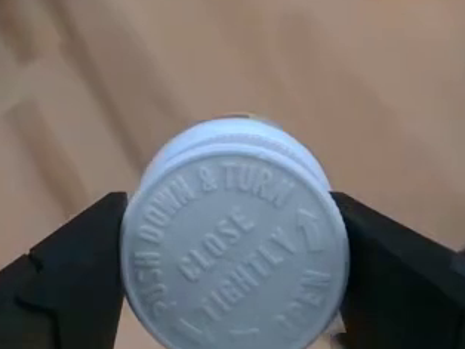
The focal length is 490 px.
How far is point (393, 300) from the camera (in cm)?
7.5
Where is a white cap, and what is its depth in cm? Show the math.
Location: (236, 244)
Opposite edges: (122, 244), (347, 244)
Size in the image = 347 - 122 = 225 px
Real size ≈ 4.0 cm
Distance = focal length * real size / size in the image = 490 * 4.0 / 225 = 8.7 cm
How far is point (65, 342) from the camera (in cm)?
6.5
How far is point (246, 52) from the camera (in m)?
0.249
